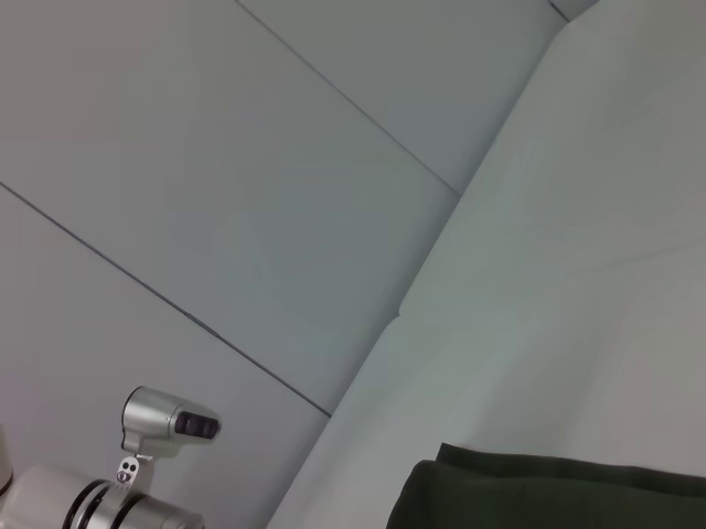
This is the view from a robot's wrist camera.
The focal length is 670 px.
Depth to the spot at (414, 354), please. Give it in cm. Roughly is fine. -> 76 centimeters.
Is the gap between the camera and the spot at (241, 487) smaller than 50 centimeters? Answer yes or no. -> No.
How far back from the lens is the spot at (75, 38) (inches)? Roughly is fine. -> 32 inches.
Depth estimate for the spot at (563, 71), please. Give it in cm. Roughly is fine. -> 97 centimeters.
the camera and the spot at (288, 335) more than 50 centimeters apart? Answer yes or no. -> Yes.
